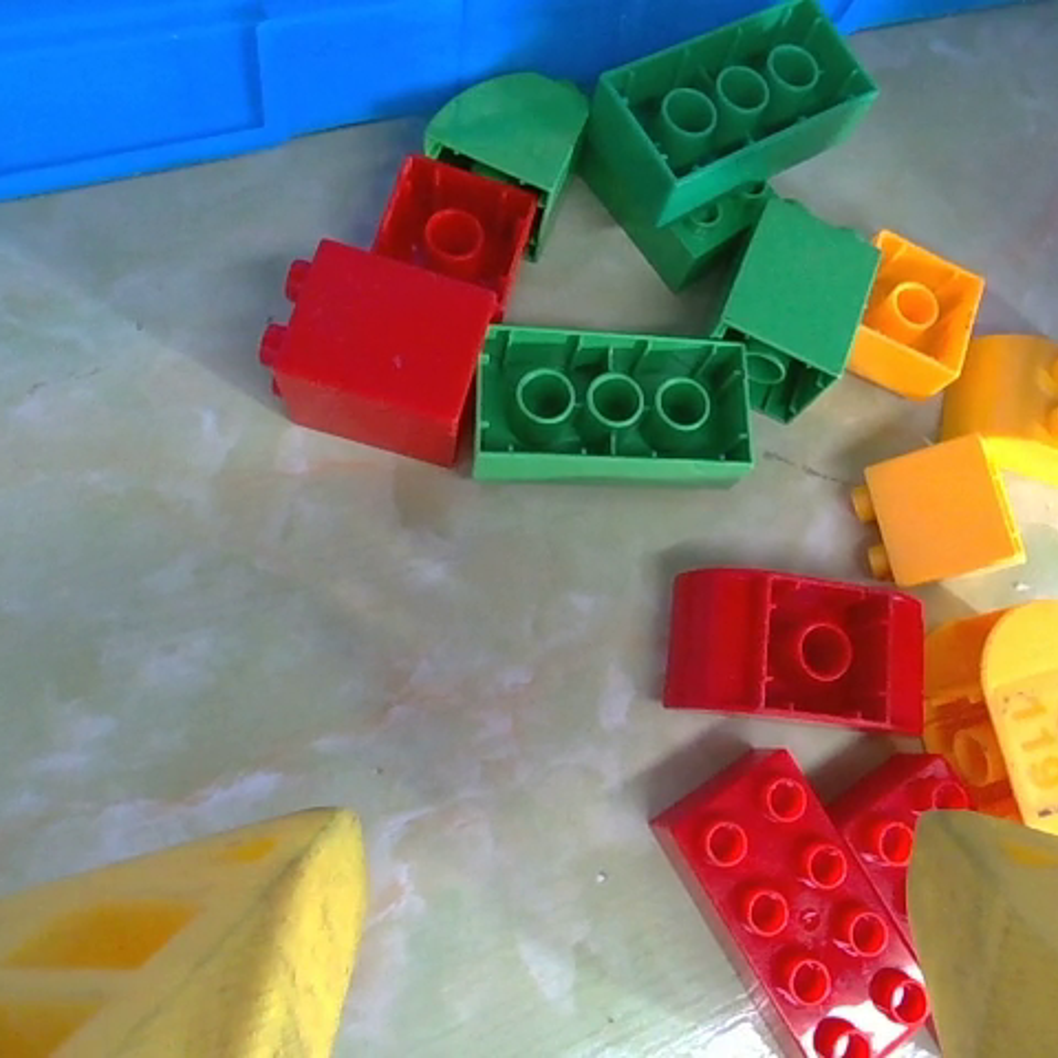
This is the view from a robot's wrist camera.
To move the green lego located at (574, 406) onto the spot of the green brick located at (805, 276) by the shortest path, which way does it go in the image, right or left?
Right.
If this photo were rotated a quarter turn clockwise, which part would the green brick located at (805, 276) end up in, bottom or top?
Bottom.
